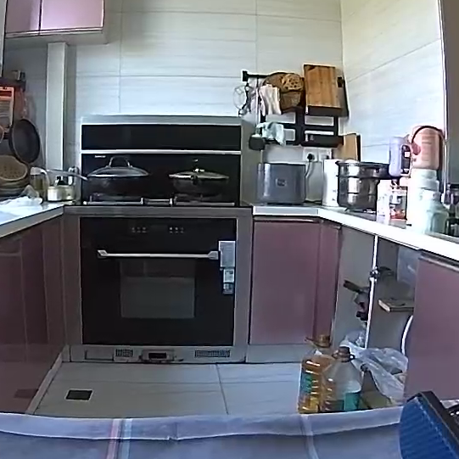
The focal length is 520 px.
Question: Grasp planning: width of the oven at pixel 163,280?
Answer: About 0.83 m.

